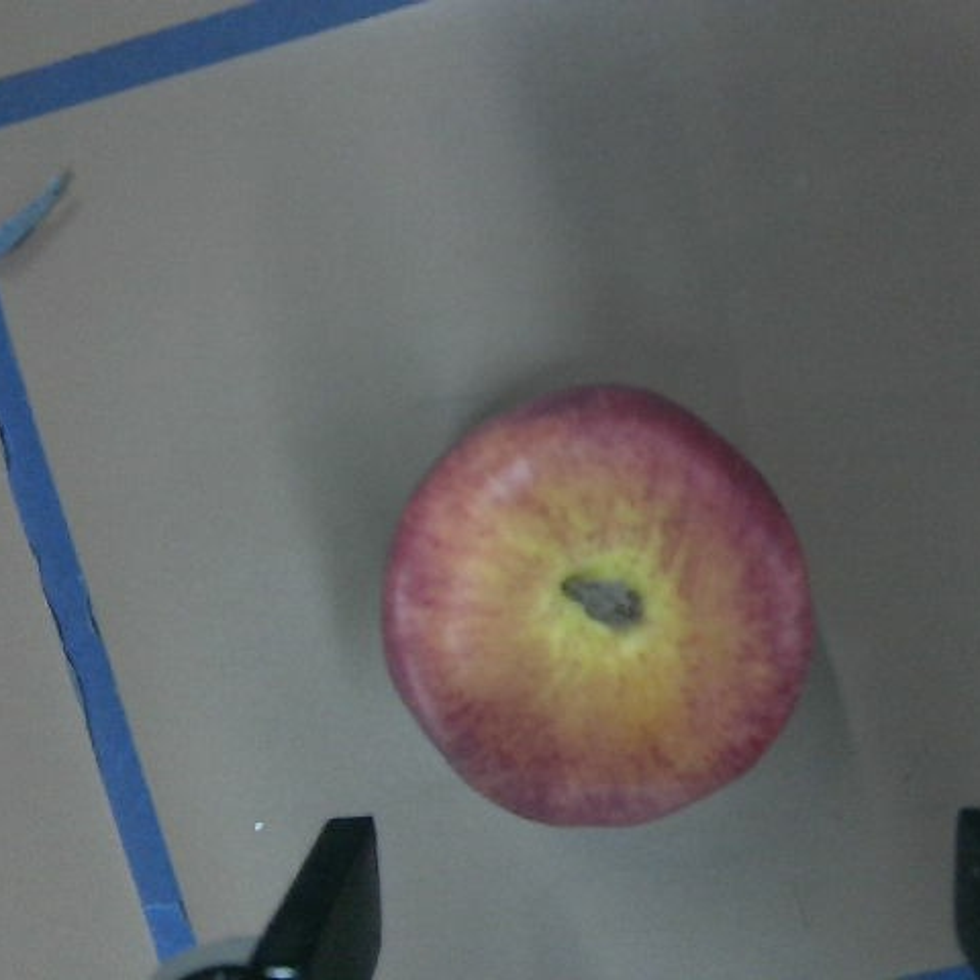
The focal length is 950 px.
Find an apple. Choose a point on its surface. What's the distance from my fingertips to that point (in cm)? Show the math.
Where the fingertips would meet: pixel (660, 833), depth ≈ 16.0 cm
Apple: pixel (597, 621), depth ≈ 14.2 cm
Forward = object depth - fingertip depth = 14.2 - 16.0 = -1.8 cm
Right of the fingertips ≈ -1.1 cm
Down from the fingertips ≈ -3.8 cm
Total distance = √(forward² + right² + down²) = √((-1.8)² + (-1.1)² + (-3.8)²) = 4.3 cm
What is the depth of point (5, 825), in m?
0.214
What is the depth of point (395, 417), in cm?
20.4
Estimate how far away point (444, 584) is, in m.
0.140
